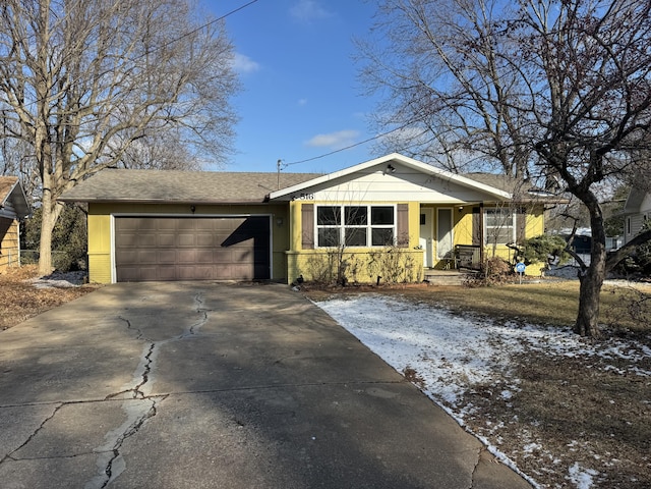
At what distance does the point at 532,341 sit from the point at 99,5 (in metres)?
19.4

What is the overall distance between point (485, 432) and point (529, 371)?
1790mm

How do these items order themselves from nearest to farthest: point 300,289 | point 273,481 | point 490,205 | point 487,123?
1. point 273,481
2. point 300,289
3. point 490,205
4. point 487,123

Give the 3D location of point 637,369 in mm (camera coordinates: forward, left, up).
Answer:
(5059, -3575, -1429)

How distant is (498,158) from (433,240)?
9127 millimetres

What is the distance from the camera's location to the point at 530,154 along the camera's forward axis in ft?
20.9

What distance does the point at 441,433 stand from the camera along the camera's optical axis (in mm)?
3633

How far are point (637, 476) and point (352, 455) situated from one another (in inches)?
74.1

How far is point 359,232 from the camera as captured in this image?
13.5 m

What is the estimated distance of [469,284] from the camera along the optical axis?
13.0m

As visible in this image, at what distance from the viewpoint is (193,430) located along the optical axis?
3631 millimetres

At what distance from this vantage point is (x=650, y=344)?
239 inches

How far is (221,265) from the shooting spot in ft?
49.5

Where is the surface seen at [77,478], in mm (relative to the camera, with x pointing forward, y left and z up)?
(2883, 1618, -1525)

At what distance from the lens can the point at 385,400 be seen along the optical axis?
4316mm

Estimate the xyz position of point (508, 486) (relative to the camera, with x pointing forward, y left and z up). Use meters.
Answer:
(2.86, -1.18, -1.56)

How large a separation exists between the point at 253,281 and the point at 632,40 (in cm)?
1198

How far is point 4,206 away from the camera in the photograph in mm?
16625

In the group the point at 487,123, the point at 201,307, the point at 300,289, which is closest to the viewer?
the point at 201,307

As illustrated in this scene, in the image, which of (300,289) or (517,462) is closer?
(517,462)

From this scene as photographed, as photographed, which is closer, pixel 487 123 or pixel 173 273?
pixel 173 273

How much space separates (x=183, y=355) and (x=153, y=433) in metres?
2.39

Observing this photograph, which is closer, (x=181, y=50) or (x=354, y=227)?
(x=354, y=227)
